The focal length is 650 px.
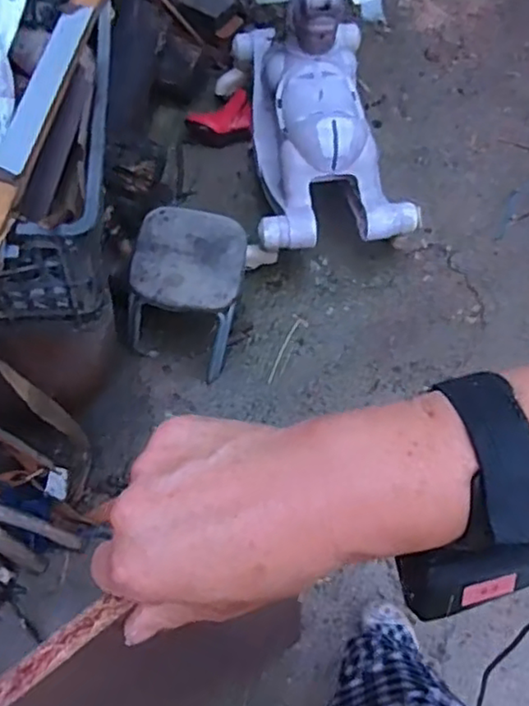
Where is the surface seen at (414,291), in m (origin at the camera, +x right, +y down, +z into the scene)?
(0.366, -0.145, 1.586)

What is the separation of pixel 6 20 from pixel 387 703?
92.9 cm

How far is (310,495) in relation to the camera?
23.5 centimetres

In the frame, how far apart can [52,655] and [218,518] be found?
10.1cm

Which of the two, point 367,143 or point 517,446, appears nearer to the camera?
point 517,446

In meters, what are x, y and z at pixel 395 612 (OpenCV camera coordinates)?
(0.247, 0.492, 1.197)

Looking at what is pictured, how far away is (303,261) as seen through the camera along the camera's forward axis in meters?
1.62

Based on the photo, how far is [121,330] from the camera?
56.78 inches

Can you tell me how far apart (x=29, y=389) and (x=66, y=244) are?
51.3cm

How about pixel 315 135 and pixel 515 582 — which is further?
pixel 315 135

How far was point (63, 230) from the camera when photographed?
74.7 centimetres

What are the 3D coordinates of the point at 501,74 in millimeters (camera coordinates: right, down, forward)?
(666, -777, 1854)

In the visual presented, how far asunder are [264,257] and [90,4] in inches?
29.13

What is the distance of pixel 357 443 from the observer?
24.1 centimetres

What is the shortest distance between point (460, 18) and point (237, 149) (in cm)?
81.1

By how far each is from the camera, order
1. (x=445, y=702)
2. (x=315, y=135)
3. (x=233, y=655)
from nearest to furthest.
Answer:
(x=445, y=702)
(x=233, y=655)
(x=315, y=135)

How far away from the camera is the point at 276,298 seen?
156.8cm

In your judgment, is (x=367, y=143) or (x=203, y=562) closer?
(x=203, y=562)

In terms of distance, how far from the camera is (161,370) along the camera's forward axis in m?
1.46

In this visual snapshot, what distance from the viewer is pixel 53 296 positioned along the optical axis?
0.88 metres

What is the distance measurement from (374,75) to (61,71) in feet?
4.14

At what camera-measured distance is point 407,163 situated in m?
1.75

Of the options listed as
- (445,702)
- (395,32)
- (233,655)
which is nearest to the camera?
(445,702)
